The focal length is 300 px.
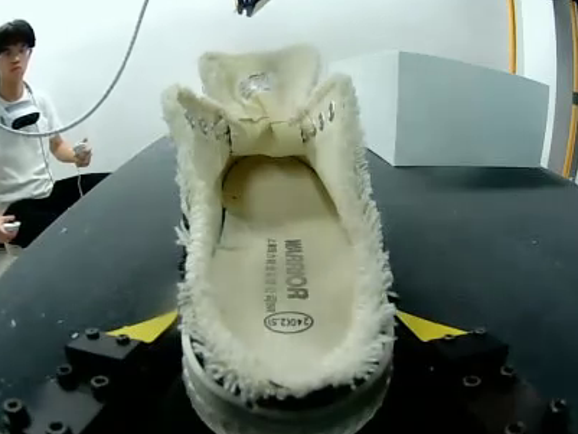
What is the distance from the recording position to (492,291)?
5.53 inches

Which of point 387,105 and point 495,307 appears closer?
point 495,307

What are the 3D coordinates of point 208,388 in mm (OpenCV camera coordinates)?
(-21, 45, 69)

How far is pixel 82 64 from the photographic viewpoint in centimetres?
110.8

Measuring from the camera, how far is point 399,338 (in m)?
0.090

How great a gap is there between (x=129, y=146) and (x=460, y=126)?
147.0 centimetres

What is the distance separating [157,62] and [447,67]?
4.370 feet

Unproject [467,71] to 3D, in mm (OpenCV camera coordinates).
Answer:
(225, -182, 301)

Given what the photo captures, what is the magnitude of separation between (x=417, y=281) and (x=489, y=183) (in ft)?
0.759

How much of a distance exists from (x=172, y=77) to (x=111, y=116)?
374 millimetres

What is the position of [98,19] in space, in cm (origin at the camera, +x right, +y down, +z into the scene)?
(-93.1, -95.8, 102.5)

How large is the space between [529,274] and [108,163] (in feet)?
5.492

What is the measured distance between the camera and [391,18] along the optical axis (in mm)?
1061

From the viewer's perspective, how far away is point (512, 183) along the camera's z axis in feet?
0.988

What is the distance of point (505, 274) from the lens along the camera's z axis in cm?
15.3

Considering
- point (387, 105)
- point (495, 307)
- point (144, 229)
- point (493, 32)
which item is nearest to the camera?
point (495, 307)

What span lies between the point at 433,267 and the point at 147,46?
4.923 feet

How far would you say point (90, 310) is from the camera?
0.439 feet

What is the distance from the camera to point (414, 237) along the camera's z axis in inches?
7.94

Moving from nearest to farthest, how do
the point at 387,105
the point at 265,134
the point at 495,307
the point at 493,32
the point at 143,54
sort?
1. the point at 495,307
2. the point at 265,134
3. the point at 387,105
4. the point at 493,32
5. the point at 143,54

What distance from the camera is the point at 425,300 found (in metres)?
0.142

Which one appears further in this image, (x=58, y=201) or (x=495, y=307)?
(x=58, y=201)

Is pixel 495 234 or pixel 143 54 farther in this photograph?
pixel 143 54
